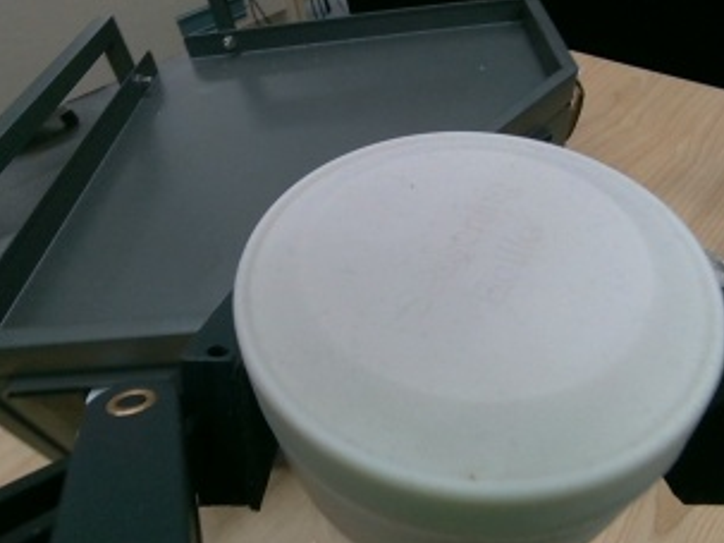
1. Estimate the distance between the camera and the spot at (120, 515). I need it in centimetres. Digits only.
5.6
2. Would you say the spot at (22, 293) lies more than 49 centimetres from where the camera is?
Nope.
3. From this vantage point, how far off is the spot at (316, 458) in centimetres? Digits only.
6.4
4. Depth of the spot at (538, 34) from the viewer in centimetres? Digits only.
35.2
5. Which of the spot at (531, 20) or the spot at (636, 326) is the shorter distance from the camera?
spot at (636, 326)
6. Depth reading at the spot at (718, 180) in centimetres? Digits only.
39.1
7. Measure the spot at (316, 458) to the spot at (531, 20), straight line. I need it in centimetres. Digits only.
39.3
8. How far is it from the spot at (636, 326) over to the spot at (120, 515) in centimetres? Digits only.
6.6
